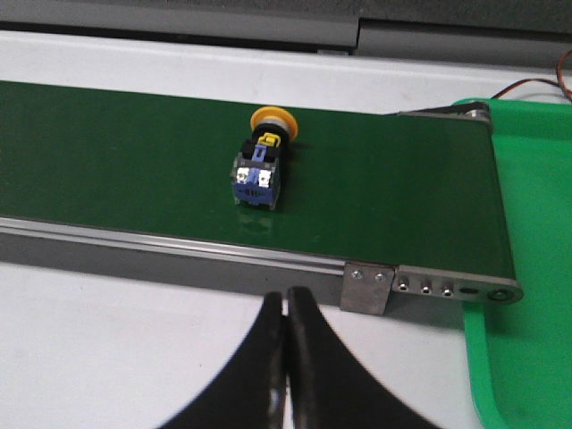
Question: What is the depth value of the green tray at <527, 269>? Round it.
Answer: 0.33 metres

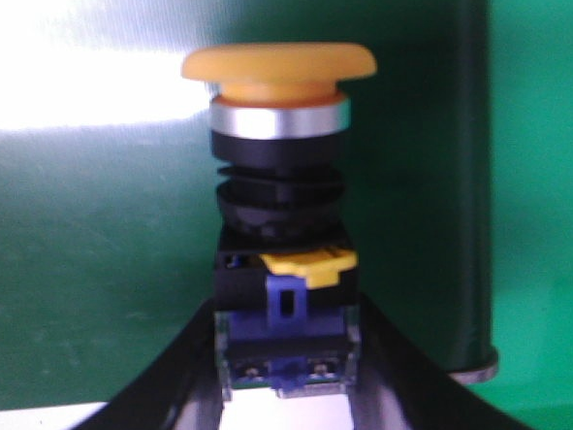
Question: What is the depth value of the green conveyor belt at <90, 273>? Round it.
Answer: 0.14 metres

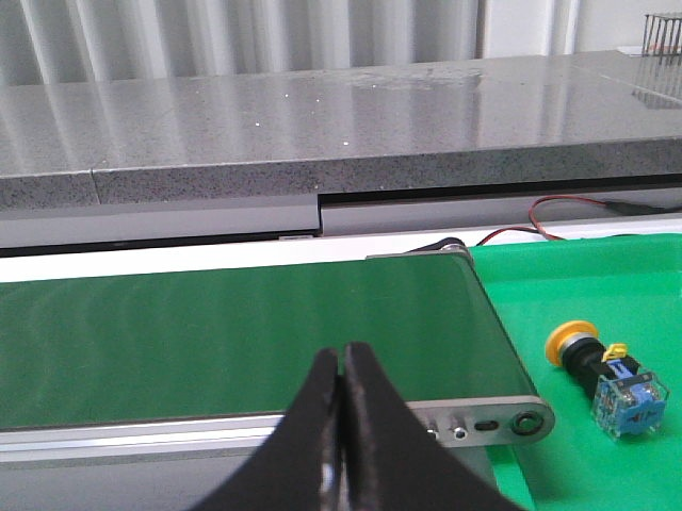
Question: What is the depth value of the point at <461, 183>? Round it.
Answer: 0.49 metres

